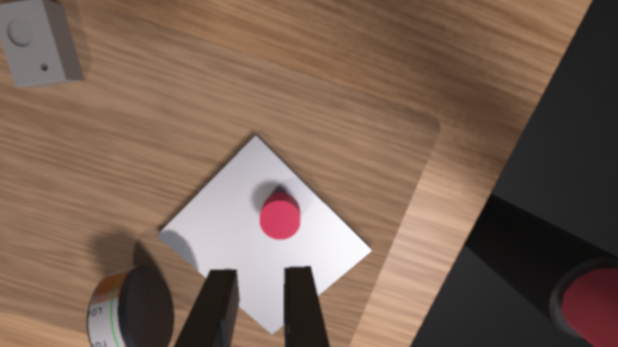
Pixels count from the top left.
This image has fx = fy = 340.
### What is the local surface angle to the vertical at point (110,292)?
28 deg

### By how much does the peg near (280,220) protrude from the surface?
24 millimetres

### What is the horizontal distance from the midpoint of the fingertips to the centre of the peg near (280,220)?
48 millimetres

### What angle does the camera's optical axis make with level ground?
77 deg

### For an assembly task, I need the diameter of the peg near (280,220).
36 millimetres

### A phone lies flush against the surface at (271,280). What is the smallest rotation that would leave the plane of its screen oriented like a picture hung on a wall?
90 deg

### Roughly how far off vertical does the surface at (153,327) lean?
0 deg

